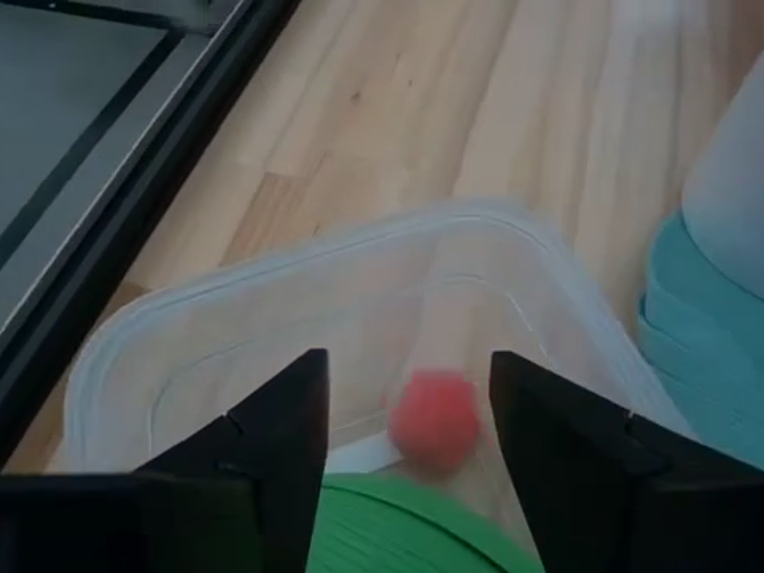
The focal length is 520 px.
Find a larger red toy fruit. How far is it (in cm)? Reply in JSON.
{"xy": [433, 416], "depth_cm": 18.1}
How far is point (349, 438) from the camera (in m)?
0.18
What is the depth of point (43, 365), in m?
0.20
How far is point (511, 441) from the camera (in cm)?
9.4
